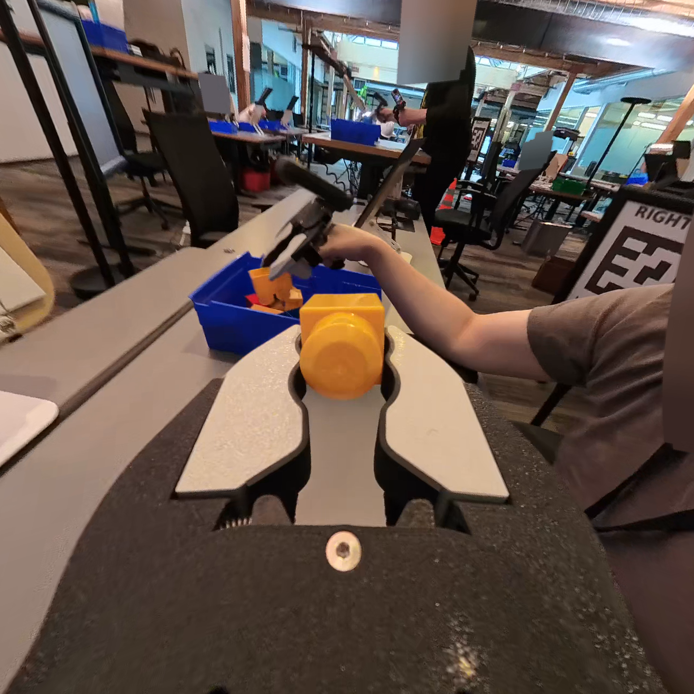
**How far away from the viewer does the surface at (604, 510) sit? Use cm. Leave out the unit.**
32.0

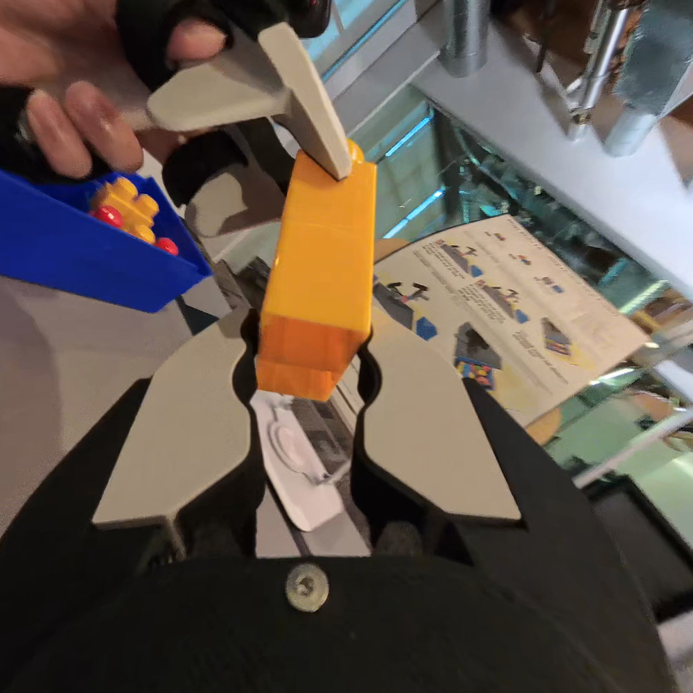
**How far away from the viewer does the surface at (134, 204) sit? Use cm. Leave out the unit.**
45.8

